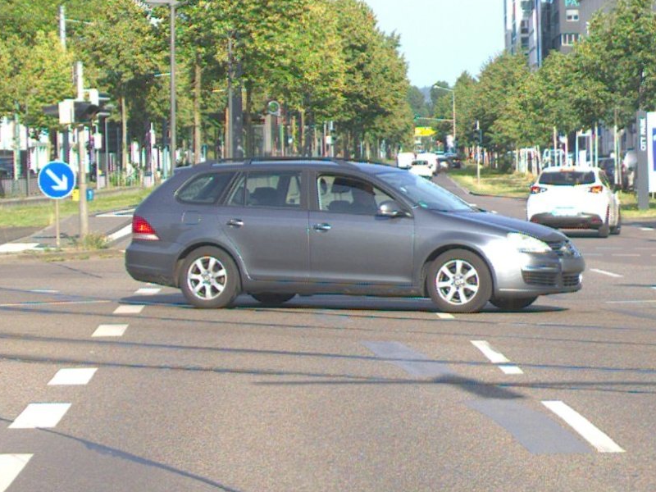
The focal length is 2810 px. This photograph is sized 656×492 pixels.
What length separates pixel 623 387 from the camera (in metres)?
17.5

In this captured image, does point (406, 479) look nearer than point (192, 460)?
Yes

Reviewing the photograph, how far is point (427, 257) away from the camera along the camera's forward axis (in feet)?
87.1

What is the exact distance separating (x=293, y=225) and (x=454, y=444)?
1308cm

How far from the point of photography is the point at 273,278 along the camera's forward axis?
89.4 ft

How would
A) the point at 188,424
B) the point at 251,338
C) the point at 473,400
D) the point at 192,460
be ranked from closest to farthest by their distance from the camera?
the point at 192,460
the point at 188,424
the point at 473,400
the point at 251,338

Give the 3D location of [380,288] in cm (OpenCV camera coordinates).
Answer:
(50, 40, 2682)

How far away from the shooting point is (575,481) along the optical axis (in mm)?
12752

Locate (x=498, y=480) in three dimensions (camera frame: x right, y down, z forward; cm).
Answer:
(77, 105, 1265)

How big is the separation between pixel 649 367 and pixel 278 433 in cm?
496

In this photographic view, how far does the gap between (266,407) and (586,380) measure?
2765 mm

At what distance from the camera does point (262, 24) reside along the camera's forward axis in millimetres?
74728

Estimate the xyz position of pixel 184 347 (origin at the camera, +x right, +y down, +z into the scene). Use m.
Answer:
(-1.11, 0.78, 21.90)

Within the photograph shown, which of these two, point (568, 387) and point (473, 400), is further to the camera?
point (568, 387)

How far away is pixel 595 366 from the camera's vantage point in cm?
1931

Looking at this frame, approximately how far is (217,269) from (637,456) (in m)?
14.2

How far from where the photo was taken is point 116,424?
610 inches

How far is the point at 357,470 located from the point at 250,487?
2.42 feet

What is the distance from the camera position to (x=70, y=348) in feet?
72.4

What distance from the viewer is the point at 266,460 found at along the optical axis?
537 inches

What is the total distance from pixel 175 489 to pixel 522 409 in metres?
3.83

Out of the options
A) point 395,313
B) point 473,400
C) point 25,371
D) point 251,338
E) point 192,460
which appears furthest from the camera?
point 395,313

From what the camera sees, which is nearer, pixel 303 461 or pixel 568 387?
pixel 303 461
